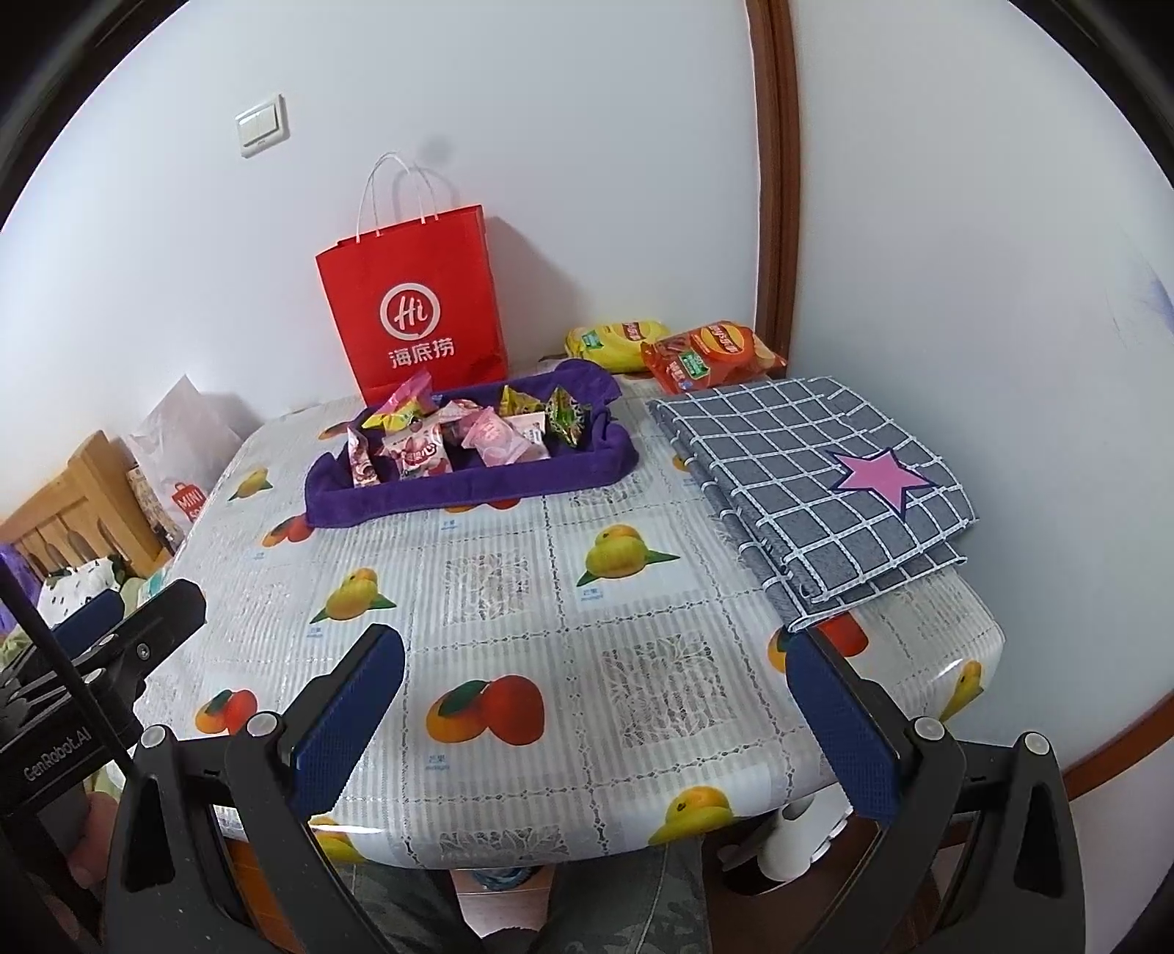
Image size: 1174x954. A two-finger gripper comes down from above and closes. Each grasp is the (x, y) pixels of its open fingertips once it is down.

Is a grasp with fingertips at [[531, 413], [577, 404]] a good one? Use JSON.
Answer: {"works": false, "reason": "slips"}

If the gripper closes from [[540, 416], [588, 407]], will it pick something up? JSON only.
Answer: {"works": true}

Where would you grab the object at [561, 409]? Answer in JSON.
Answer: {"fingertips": [[533, 409], [591, 415]]}

